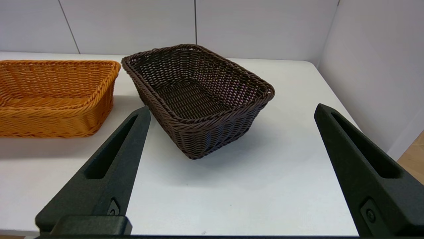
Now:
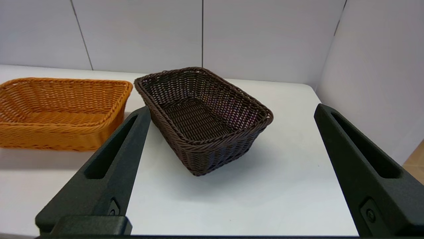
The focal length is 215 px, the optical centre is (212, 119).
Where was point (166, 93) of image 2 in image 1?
[157, 73]
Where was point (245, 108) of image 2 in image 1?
[244, 84]
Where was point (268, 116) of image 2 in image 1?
[269, 91]
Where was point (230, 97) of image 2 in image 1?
[227, 73]
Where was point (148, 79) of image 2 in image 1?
[137, 58]
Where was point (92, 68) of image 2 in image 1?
[79, 52]
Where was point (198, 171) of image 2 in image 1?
[194, 154]
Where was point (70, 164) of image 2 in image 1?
[57, 151]
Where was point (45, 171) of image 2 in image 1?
[28, 160]
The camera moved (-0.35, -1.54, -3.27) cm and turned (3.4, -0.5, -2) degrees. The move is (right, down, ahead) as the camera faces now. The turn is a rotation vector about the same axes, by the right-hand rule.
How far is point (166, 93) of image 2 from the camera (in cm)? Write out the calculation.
Match in image 1: (157, 73)
Lens distortion: small
Corrected for the turn = (157, 73) rotated by (-3.4, 0.5, 2) degrees = (161, 84)
Disparity in y = 84 - 93 = -9 px, too small to triangulate
Depth: about 52.3 cm
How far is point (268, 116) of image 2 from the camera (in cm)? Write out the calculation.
Match in image 1: (269, 91)
Lens distortion: small
Corrected for the turn = (269, 91) rotated by (-3.4, 0.5, 2) degrees = (271, 106)
Disparity in y = 106 - 116 = -10 px
Pixels from centre = 106 - 119 = -13 px
Depth = (focal length * move down - pixels from centre * move ahead) / disparity = (215 * (-1.54) - (-13) * (-3.27)) / (-10) = (-331.1 - 42.51) / (-10) = -373.61 / (-10) = 37.4 cm
